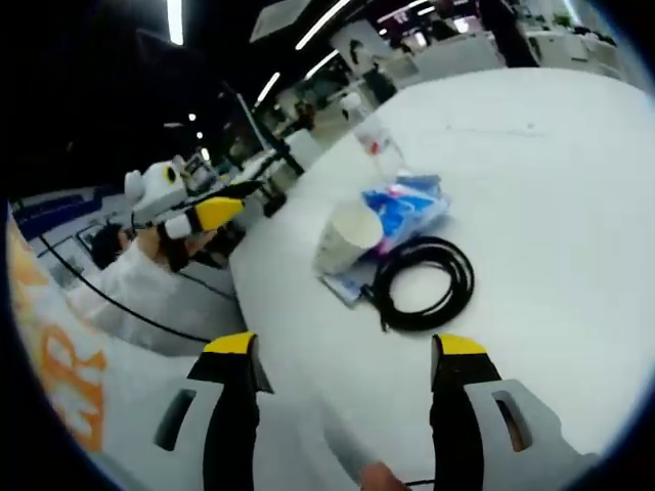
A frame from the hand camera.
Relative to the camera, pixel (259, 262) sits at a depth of 51.6 cm.
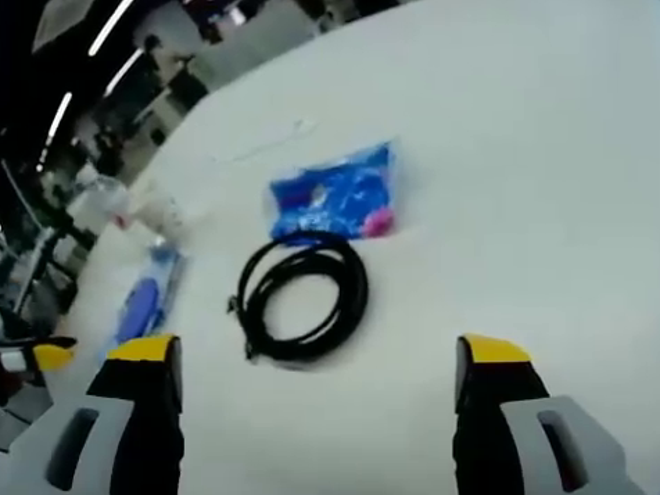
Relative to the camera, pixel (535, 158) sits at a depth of 19.9 cm.
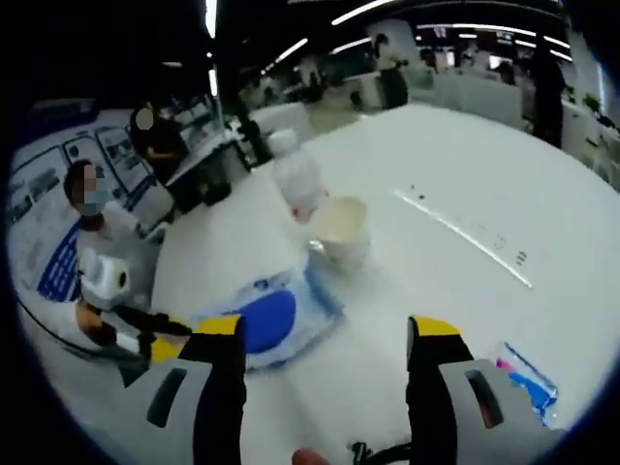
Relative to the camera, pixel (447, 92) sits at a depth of 66.2 cm.
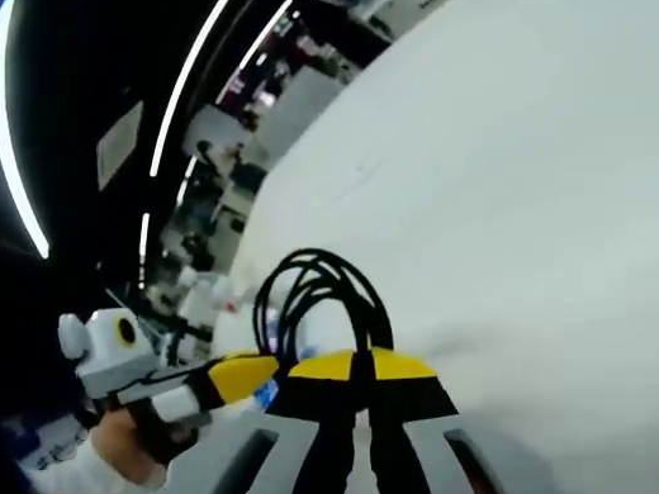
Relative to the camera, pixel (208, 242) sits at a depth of 487.6 cm.
